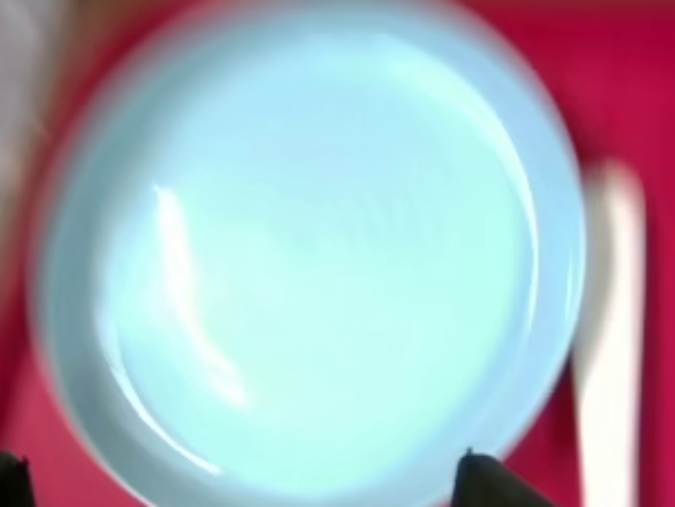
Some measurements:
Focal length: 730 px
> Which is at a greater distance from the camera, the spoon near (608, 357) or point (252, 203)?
point (252, 203)
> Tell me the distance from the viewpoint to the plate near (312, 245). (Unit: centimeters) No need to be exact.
25
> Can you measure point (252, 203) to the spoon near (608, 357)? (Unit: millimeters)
124
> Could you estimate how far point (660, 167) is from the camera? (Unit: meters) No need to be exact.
0.23
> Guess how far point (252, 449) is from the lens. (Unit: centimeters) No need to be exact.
24
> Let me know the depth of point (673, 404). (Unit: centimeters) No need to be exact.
21
